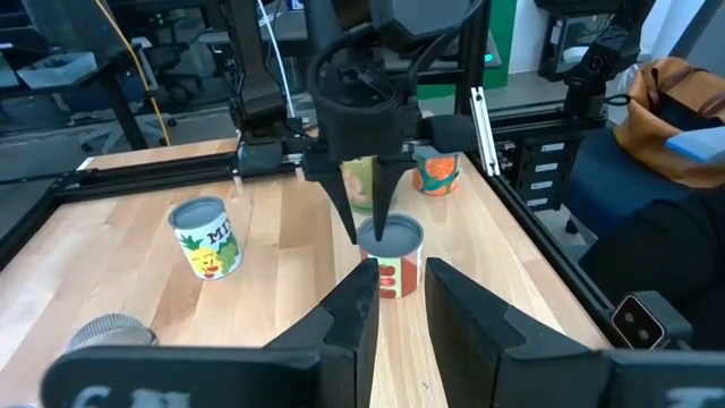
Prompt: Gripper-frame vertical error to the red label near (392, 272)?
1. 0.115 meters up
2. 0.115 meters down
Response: 2

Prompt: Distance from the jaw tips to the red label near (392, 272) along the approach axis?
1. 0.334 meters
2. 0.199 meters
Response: 2

